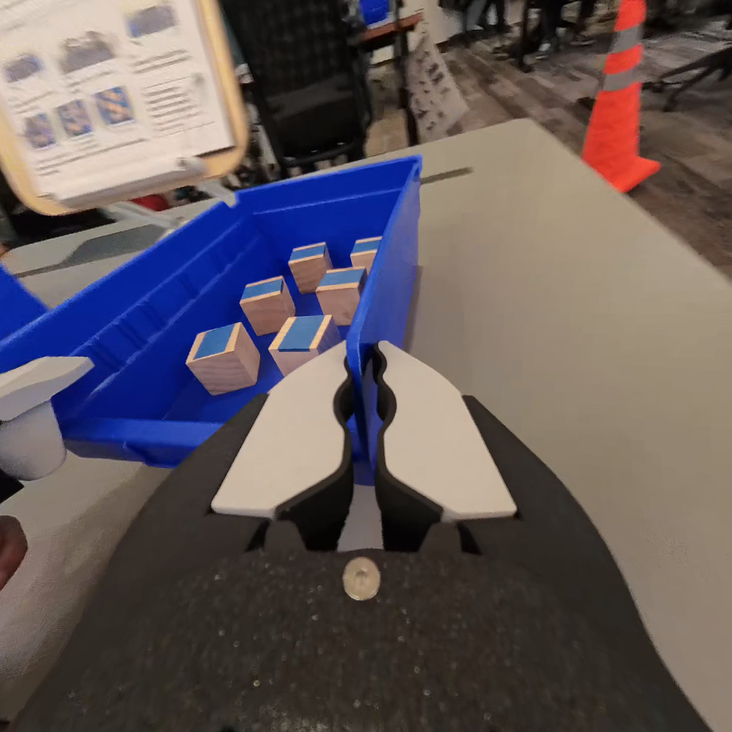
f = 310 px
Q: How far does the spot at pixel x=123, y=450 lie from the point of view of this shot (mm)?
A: approximately 169 millimetres
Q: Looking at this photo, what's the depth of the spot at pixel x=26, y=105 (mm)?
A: approximately 371 millimetres
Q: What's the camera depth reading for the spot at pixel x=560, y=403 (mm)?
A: approximately 217 millimetres
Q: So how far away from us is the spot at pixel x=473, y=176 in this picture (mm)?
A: approximately 462 millimetres
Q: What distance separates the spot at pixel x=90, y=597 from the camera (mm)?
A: approximately 207 millimetres
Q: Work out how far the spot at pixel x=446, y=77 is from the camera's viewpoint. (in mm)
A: approximately 1783 millimetres
